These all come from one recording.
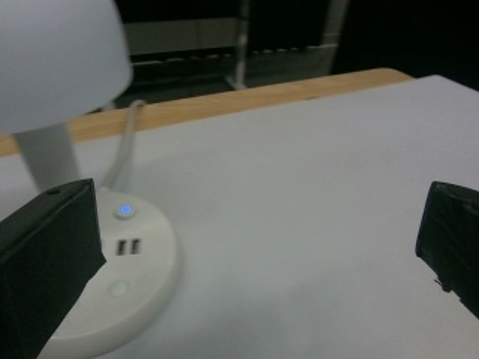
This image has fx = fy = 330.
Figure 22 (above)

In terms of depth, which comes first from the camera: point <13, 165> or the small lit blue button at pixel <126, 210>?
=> The small lit blue button at pixel <126, 210> is closer.
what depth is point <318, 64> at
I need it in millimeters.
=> Depth: 2187 millimeters.
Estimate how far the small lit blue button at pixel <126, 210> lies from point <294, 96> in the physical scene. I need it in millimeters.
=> The distance is about 355 millimeters.
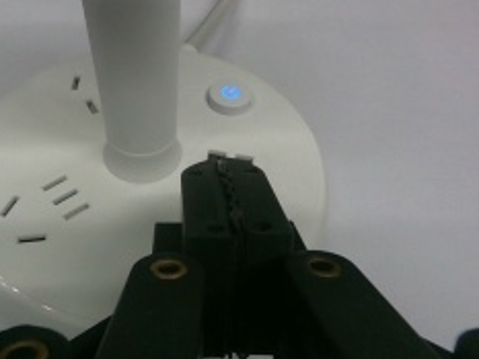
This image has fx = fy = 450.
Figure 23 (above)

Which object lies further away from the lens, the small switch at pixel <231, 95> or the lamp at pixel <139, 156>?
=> The small switch.
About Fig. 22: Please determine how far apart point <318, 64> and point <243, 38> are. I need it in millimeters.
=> Roughly 801 millimeters in a straight line.
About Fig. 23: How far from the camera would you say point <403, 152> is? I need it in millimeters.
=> It's 197 millimeters away.
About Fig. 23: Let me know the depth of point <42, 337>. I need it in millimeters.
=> Somewhere near 57 millimeters.
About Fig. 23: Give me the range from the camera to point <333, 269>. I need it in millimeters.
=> Its depth is about 76 millimeters.
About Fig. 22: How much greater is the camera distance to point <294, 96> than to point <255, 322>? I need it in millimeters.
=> It's 298 millimeters deeper.
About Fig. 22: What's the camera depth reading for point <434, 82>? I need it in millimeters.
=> Roughly 550 millimeters.
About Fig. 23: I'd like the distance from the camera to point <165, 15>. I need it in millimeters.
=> That's 98 millimeters.
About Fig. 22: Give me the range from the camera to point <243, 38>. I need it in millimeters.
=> About 1572 millimeters from the camera.
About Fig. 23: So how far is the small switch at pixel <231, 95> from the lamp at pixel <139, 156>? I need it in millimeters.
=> Best guess: 46 millimeters.
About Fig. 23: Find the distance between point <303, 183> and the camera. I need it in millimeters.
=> The camera is 141 millimeters from point <303, 183>.
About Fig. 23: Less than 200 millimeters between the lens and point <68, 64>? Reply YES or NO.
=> YES
